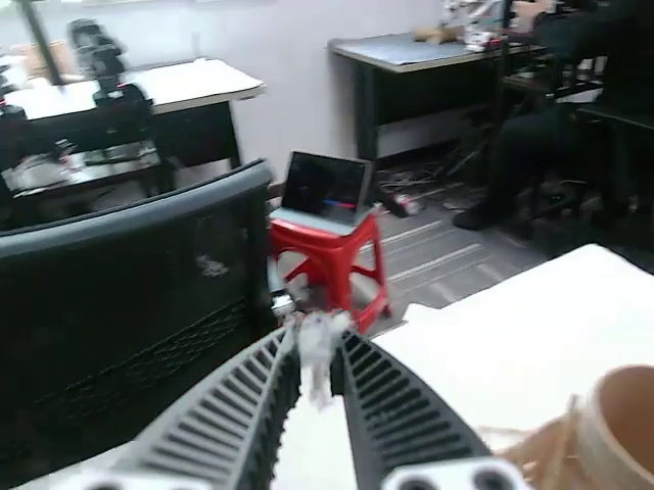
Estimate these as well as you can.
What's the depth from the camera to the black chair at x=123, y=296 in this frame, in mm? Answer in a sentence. Measured from the camera, the black chair at x=123, y=296 is 499mm away.
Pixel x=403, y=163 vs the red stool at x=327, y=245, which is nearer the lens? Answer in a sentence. In the depth comparison of pixel x=403, y=163 and the red stool at x=327, y=245, the closer one is the red stool at x=327, y=245.
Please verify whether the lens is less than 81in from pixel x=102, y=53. Yes
